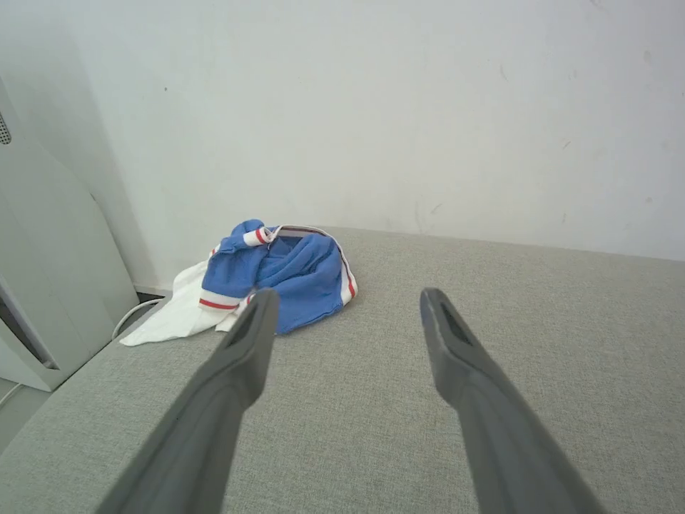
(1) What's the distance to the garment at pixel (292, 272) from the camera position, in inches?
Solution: 14.2 inches
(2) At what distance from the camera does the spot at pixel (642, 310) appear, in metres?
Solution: 0.332 metres
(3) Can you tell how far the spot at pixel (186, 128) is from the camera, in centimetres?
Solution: 76.2 centimetres
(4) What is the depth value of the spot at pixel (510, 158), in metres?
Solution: 0.598 metres
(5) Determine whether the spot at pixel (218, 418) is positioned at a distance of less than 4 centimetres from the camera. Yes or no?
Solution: no
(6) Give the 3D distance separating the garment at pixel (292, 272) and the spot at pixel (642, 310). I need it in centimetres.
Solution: 35.2 centimetres
